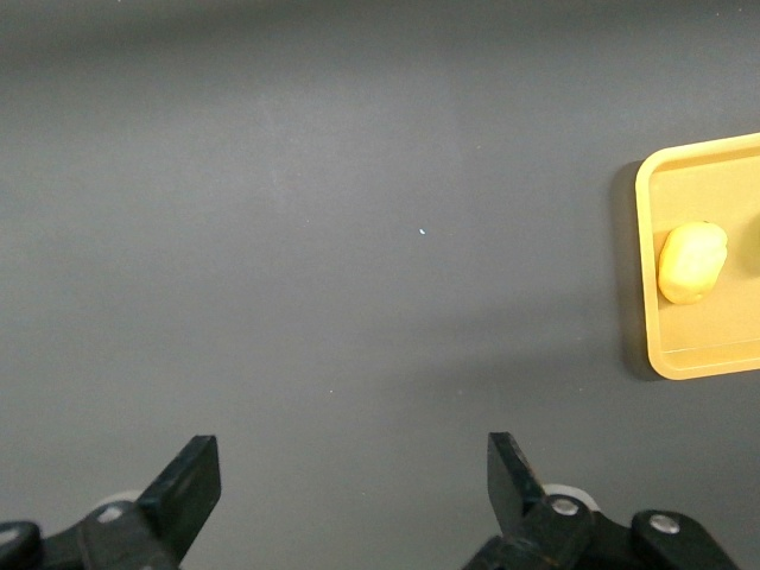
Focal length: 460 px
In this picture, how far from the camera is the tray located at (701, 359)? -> Approx. 53.9 centimeters.
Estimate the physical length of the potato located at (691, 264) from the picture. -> Approx. 9.0 centimeters.
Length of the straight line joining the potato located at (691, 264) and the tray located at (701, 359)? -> Approx. 13.1 centimeters.
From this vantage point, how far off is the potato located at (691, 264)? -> Approx. 48.5 centimeters.
